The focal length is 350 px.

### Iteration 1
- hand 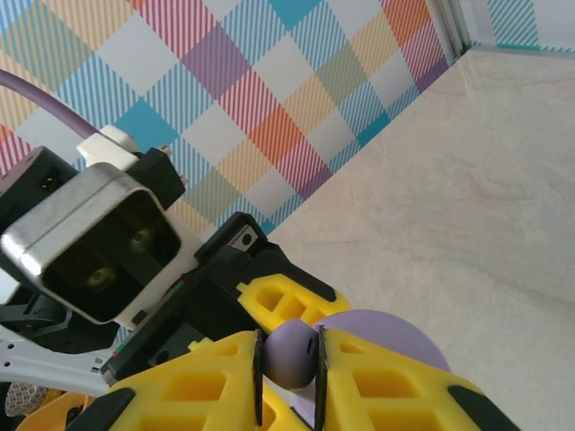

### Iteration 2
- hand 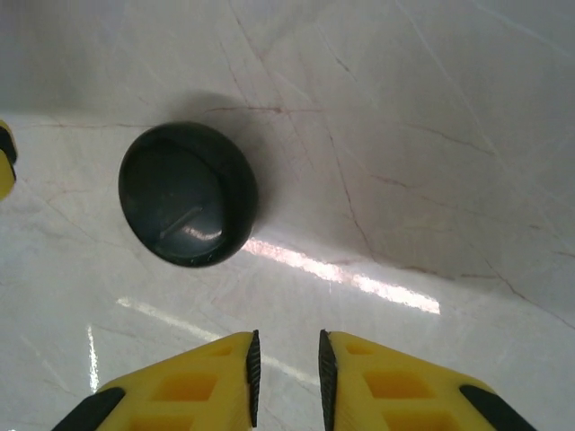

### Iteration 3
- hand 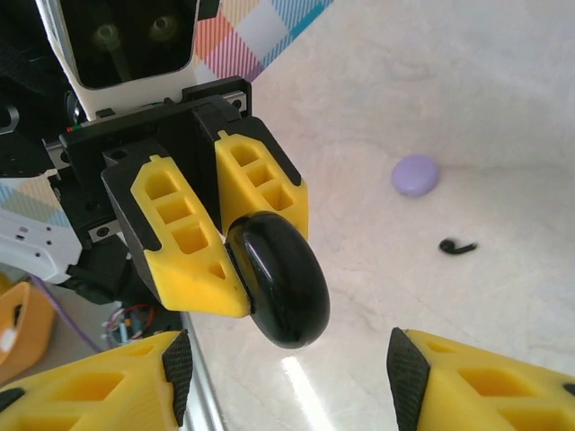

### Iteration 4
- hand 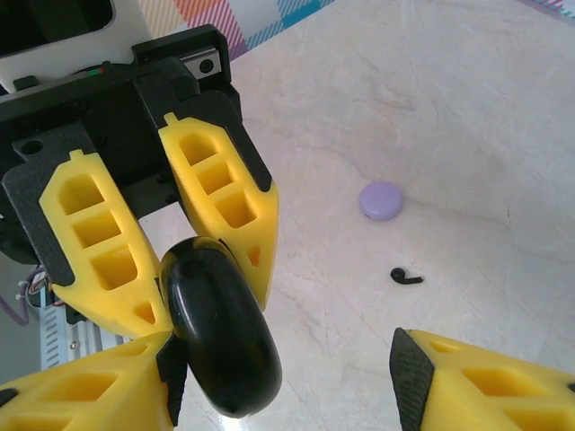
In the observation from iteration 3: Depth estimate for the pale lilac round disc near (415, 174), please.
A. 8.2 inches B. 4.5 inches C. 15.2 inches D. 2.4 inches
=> C.
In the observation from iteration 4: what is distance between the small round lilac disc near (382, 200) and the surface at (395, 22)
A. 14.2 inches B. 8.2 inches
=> A.
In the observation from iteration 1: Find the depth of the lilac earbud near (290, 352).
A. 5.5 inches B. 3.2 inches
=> B.
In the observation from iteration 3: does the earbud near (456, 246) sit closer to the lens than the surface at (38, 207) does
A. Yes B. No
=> A.
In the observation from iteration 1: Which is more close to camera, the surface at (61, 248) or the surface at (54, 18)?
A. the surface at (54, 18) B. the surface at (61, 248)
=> B.
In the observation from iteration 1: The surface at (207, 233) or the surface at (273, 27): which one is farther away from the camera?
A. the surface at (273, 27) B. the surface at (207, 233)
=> B.
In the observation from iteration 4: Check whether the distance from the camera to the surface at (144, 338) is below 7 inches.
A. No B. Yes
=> B.
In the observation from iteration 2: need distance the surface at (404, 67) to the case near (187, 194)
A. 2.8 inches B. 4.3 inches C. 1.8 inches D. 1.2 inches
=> A.
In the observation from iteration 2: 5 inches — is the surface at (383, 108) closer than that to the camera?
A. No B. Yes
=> B.
